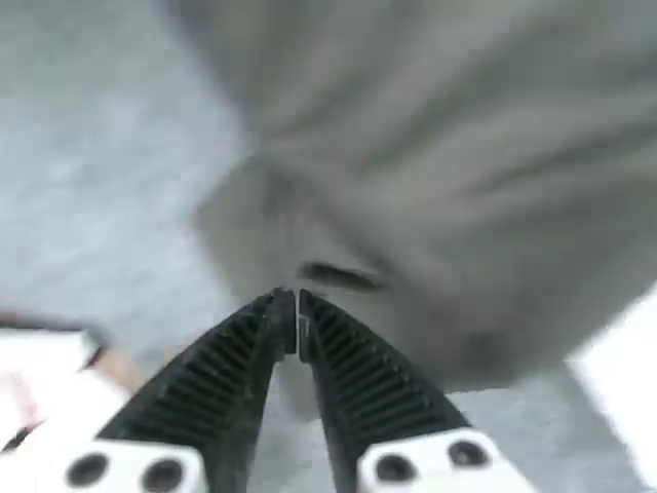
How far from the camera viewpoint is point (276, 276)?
0.190 meters

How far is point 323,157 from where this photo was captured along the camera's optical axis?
0.172 metres

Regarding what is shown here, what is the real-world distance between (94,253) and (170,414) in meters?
0.115

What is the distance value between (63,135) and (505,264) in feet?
0.558

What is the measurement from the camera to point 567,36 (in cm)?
15.7

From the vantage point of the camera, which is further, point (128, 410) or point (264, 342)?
point (264, 342)

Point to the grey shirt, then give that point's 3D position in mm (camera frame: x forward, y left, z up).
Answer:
[441,154], at (173, -44, 32)

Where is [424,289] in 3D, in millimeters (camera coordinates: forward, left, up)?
(192, -42, -20)

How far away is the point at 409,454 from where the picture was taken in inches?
2.98

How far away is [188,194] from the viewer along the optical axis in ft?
0.568

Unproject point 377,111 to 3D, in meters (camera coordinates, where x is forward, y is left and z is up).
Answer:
(0.165, -0.020, 0.046)

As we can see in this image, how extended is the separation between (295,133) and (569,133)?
0.097 meters

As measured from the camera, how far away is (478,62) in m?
0.158

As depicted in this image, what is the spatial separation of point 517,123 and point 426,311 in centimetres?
8.1

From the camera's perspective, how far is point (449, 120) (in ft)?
0.551

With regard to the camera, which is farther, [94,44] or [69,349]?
[69,349]

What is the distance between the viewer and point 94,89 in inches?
6.17

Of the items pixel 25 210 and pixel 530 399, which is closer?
pixel 25 210
